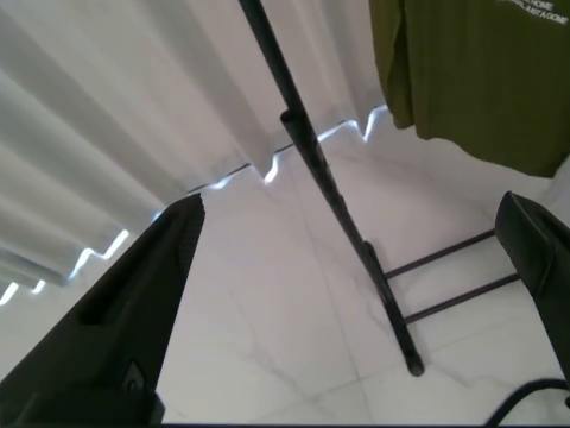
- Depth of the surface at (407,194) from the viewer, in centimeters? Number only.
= 126
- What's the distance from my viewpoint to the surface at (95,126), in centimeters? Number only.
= 125
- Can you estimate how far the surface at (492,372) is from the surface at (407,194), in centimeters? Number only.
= 59
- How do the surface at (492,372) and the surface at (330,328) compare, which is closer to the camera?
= surface at (492,372)
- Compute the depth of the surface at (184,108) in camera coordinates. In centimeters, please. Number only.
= 130
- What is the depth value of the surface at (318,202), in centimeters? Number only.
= 138
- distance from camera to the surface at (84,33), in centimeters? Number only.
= 106
